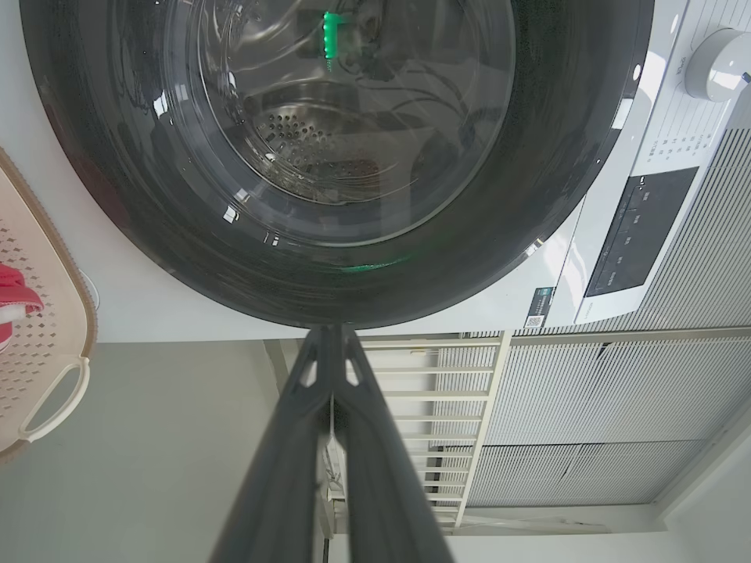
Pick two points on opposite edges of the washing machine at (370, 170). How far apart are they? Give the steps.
Real size: about 62.7 cm
Endpoints: (75, 170), (705, 170)
Size in pixels = 705 - 75 = 630 px
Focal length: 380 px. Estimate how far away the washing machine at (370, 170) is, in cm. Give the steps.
Depth = focal length * real size / size in pixels = 380 * 62.7 / 630 = 37.8 cm
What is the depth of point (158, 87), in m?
0.345
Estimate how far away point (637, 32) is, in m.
0.259
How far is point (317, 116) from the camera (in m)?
0.388
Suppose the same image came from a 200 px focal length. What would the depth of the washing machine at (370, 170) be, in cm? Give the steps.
Depth = focal length * real size / size in pixels = 200 * 62.7 / 630 = 19.9 cm
